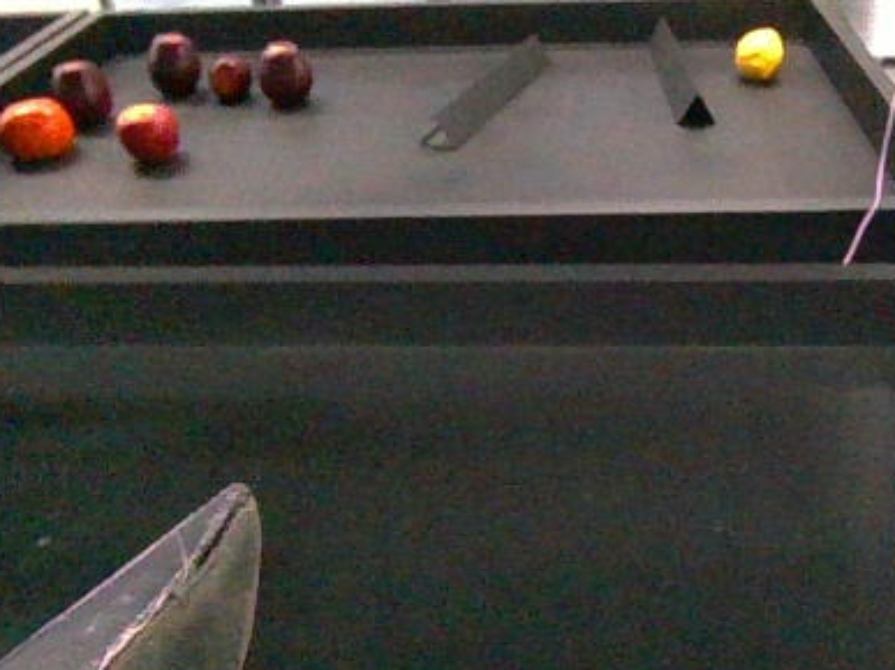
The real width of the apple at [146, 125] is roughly 3 inches.
